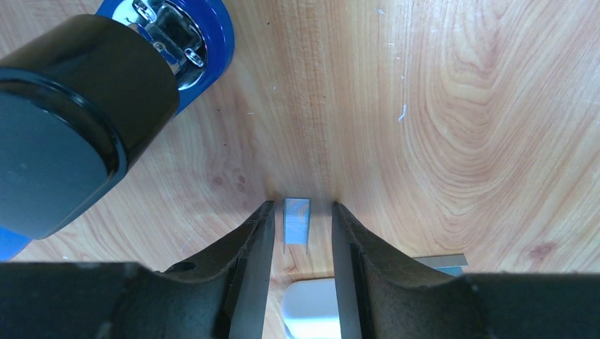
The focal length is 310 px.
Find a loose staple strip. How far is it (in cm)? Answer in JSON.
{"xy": [296, 226], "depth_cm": 15.6}
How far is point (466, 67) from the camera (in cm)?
10.2
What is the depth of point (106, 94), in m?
0.054
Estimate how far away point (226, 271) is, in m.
0.068
